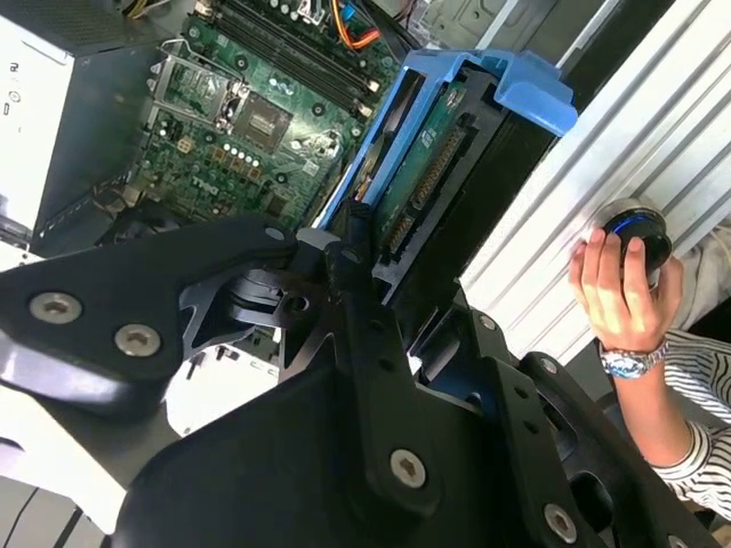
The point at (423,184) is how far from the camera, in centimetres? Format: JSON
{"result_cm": 12.0}
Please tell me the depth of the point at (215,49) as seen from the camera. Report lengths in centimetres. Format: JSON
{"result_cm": 37.8}
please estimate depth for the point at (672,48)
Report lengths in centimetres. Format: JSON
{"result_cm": 38.6}
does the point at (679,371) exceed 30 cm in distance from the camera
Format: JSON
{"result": true}
